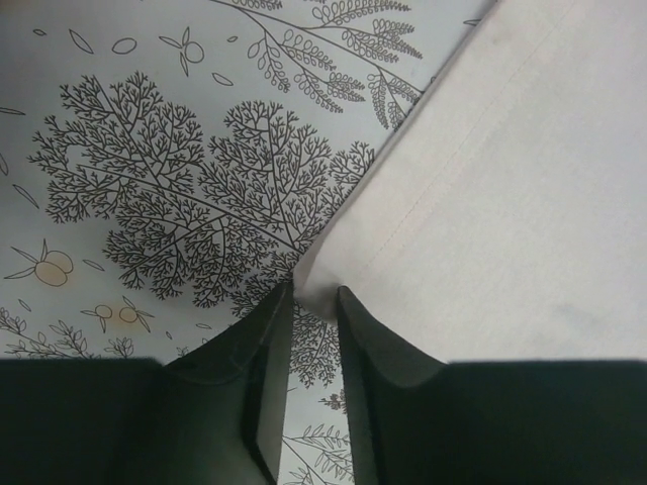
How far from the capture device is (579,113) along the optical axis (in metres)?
0.13

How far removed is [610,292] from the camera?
163 millimetres

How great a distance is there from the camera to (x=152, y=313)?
0.15 m

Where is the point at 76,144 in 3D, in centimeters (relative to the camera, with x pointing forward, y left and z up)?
(12.5, 7.6, 3.2)

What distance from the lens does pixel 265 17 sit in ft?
0.38

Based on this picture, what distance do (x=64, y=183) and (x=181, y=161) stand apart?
0.130 ft

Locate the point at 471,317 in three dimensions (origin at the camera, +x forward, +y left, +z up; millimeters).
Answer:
(163, -64, -30)

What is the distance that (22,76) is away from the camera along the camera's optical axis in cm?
11.7

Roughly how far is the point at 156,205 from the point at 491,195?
0.388ft

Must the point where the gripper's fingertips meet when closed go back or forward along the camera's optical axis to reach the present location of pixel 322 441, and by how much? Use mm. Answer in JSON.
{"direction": "forward", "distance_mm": 34}

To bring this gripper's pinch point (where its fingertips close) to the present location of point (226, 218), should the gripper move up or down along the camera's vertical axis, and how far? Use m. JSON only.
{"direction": "up", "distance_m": 0.028}

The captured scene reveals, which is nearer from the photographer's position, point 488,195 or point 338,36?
point 338,36

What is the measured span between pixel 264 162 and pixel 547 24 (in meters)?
0.10

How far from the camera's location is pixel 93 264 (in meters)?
0.14

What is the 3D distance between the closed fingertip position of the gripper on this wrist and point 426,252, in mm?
46

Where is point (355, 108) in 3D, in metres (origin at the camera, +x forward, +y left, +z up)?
(0.127, -0.013, 0.044)

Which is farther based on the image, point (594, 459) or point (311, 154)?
point (311, 154)

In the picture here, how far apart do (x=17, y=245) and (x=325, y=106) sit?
0.12 m

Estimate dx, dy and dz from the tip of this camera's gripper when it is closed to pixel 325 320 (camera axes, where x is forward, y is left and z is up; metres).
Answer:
(0.008, -0.005, -0.011)

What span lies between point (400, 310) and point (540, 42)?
0.10m

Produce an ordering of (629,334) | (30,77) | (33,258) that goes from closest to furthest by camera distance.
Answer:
(30,77)
(33,258)
(629,334)

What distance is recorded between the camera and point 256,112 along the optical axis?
126 mm

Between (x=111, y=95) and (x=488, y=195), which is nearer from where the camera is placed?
(x=111, y=95)

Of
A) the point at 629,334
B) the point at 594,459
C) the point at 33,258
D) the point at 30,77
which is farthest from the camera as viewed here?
the point at 629,334

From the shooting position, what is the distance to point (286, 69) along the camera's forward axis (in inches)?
4.77

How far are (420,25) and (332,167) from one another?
0.05 meters

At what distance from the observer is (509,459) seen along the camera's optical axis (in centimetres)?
2.9
